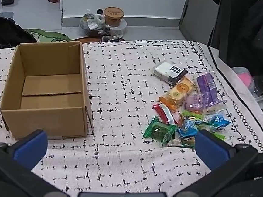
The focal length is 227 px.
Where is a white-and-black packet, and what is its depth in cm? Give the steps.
Position in the image: (170, 70)
Endpoints: (164, 81), (174, 63)
Span in pixels = √((174 − 164)² + (81 − 63)²) = 21 px
True span ≈ 5.3 cm
Depth = focal length × true span ÷ span in pixels = 227 × 5.3 ÷ 21 = 57.3 cm
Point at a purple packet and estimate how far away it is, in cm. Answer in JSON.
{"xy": [207, 88], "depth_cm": 53.5}
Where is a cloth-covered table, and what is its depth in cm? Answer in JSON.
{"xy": [124, 69], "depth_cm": 59.7}
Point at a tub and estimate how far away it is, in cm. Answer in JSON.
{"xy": [115, 15], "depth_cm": 146.1}
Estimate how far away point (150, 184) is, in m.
0.36
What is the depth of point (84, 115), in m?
0.39
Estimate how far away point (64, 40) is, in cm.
144.3
